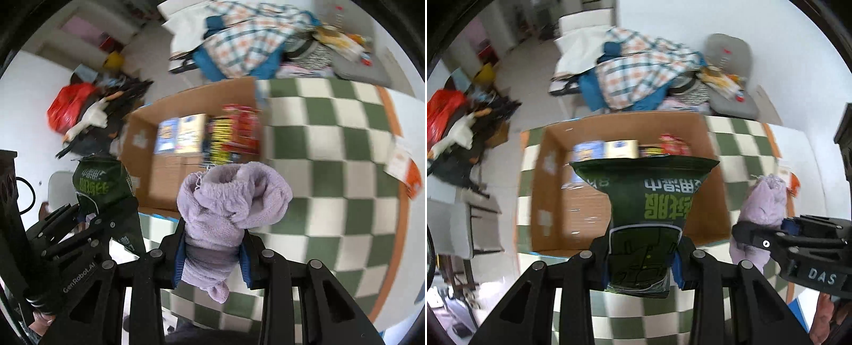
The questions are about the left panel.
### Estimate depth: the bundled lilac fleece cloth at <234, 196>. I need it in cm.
Close to 8.6 cm.

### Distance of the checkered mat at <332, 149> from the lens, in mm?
It's roughly 254 mm from the lens.

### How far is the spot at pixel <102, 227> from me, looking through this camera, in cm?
That's 10.6 cm.

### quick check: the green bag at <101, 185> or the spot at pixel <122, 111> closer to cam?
The closer one is the green bag at <101, 185>.

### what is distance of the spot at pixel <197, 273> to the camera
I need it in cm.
Looks like 9.9 cm.

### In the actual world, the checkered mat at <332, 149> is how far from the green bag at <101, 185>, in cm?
Somewhere around 36.9 cm.

